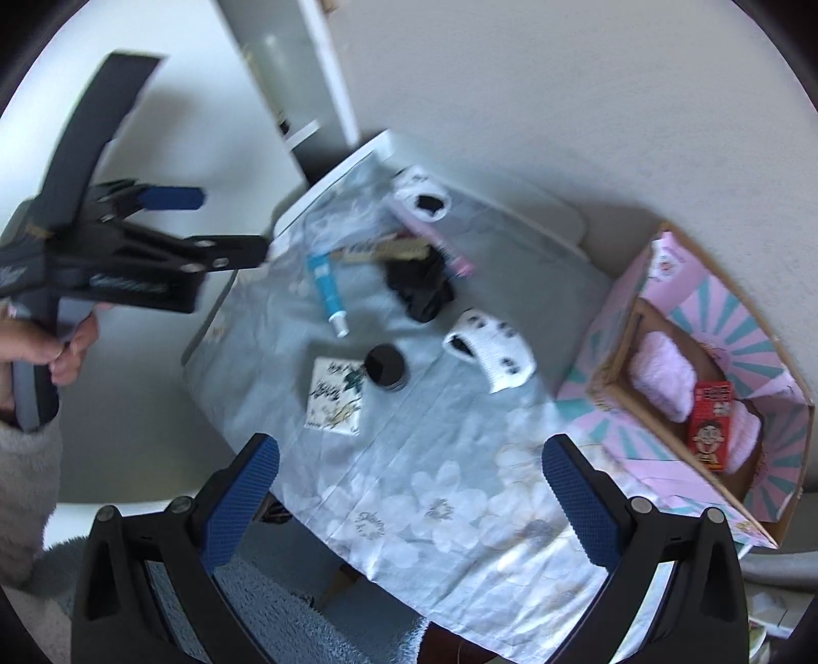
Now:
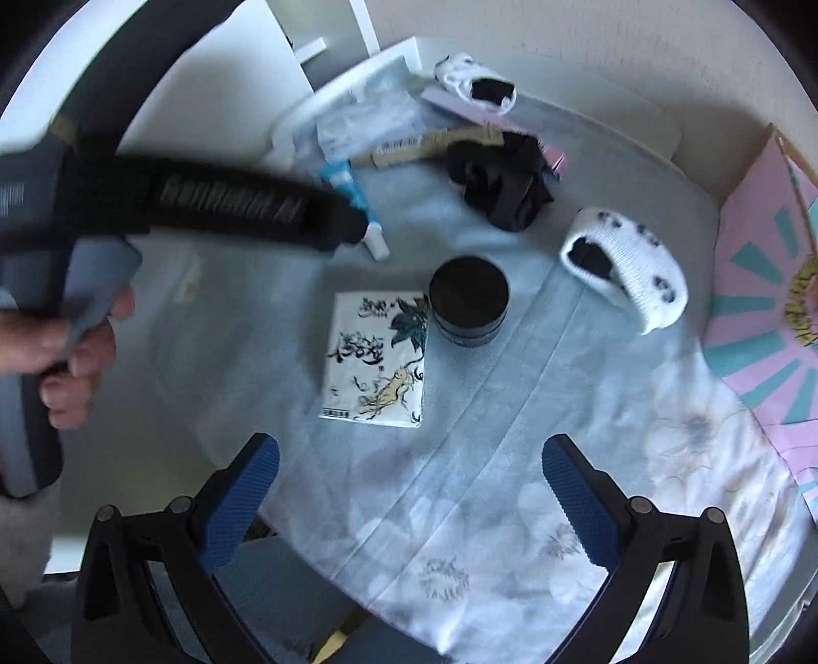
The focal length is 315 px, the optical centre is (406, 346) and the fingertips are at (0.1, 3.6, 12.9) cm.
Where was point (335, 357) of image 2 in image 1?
[314, 395]
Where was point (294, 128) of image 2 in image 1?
[290, 221]
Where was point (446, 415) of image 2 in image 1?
[373, 429]
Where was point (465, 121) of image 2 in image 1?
[408, 230]
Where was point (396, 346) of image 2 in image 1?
[346, 391]
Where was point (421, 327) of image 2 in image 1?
[360, 382]
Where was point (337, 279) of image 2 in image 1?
[316, 347]
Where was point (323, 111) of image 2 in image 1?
[311, 207]
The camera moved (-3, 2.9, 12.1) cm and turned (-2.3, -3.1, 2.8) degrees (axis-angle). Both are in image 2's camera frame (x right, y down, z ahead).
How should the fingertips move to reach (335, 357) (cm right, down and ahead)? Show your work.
Match in image 1: (314, 395)
Lens distortion: too large to triangulate
Depth by eye: about 14.7 cm
Right of the camera = (x - centre x) * depth / focal length = (335 - 406) * 14.7 / 315 = -3.3 cm
Down from the camera = (y - centre y) * depth / focal length = (357 - 346) * 14.7 / 315 = 0.5 cm
Offset = (right, down, depth) - fingertips = (-3.3, 0.5, 14.7) - (0.1, 3.6, 12.9) = (-3.4, -3.1, 1.8) cm
Would the fingertips close on that exact spot? no
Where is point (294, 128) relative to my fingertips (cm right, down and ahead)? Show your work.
Match in image 1: (290, 221)
Lens distortion: too large to triangulate
Depth by eye: about 19.8 cm
Right of the camera: about -9.1 cm
Down from the camera: about -17.7 cm
Offset = (right, down, depth) - fingertips = (-9.1, -17.7, 19.8) - (0.1, 3.6, 12.9) = (-9.2, -21.3, 6.9) cm
Would the fingertips close on that exact spot? no
